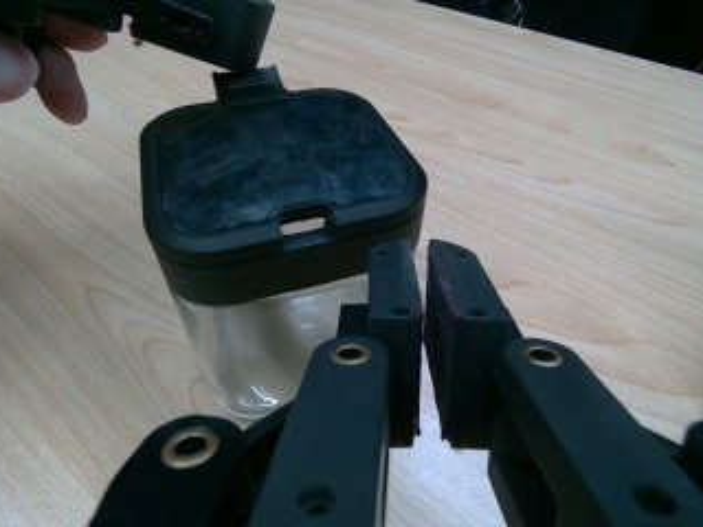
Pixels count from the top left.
> What depth would a depth sensor at the camera report for the surface at (148, 51), in cm? Answer in a sentence.
I'd say 41.9 cm.
> Can you tell how far the surface at (447, 207) is from the camera, in cm? Tell me briefly.
26.0 cm, roughly.
> What distance is the surface at (646, 297) from the camera at, in cm? Tell me briefly.
Estimated at 21.1 cm.
> Is the surface at (405, 88) further back in the scene than the surface at (194, 154)? (yes/no)
Yes.
> How far off is the surface at (328, 251) from whoever took this picture, in cm? Answer in a sentence.
The camera is 12.0 cm from the surface at (328, 251).
> Along the viewing direction, how far away is the surface at (539, 236), in cm? Answer in a sentence.
The surface at (539, 236) sits about 24.2 cm away.
> Distance of the surface at (405, 88) relative to the surface at (646, 297), in cm? Tell me briefly.
approx 23.6 cm
